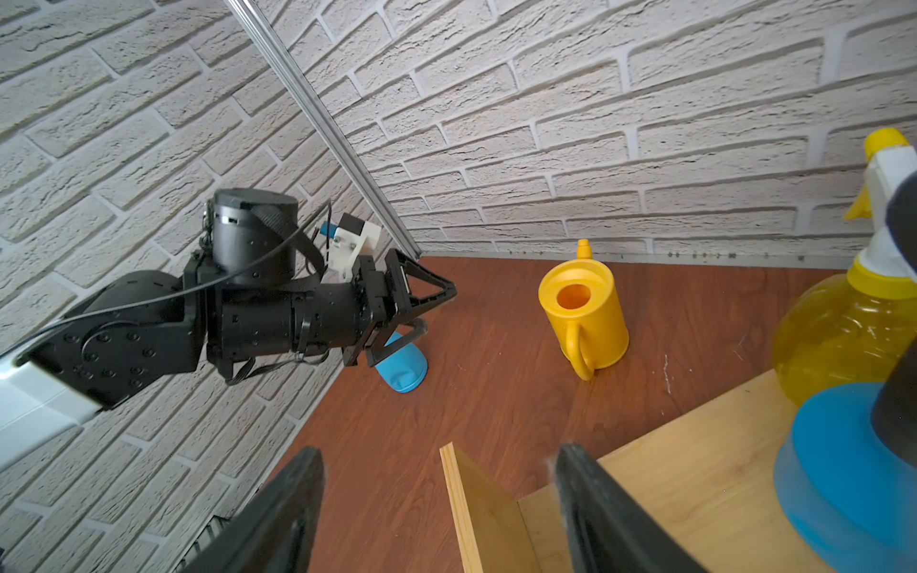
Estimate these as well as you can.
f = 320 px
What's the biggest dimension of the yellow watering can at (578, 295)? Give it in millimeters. Around 150 millimeters long.
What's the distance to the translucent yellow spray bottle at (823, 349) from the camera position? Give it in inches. The depth is 9.4 inches.
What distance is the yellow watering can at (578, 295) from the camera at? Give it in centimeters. Approximately 43.7 centimeters.
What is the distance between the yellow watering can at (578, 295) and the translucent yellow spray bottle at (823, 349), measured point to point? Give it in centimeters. Roughly 22.3 centimeters in a straight line.
